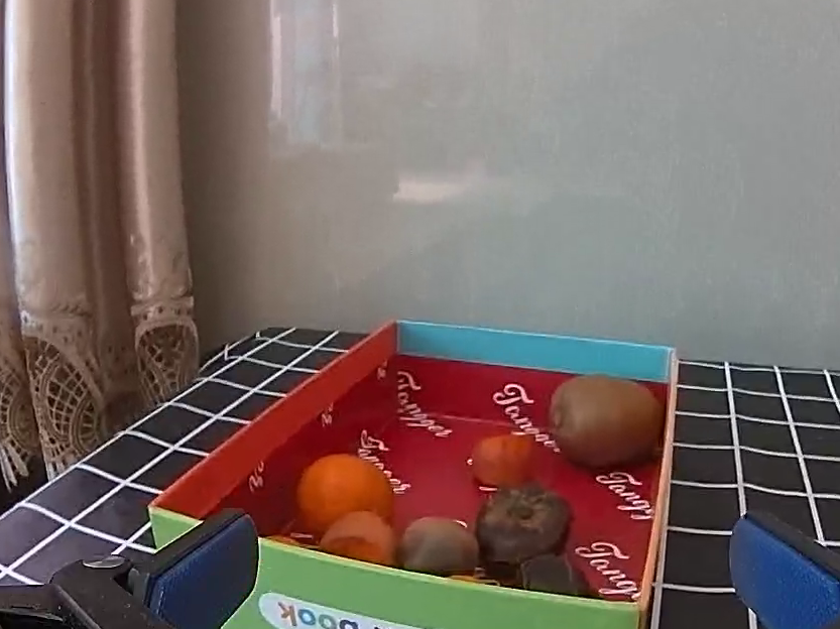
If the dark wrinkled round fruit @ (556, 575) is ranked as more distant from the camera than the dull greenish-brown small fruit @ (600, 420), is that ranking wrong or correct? wrong
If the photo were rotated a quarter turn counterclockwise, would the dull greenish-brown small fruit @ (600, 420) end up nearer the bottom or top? top
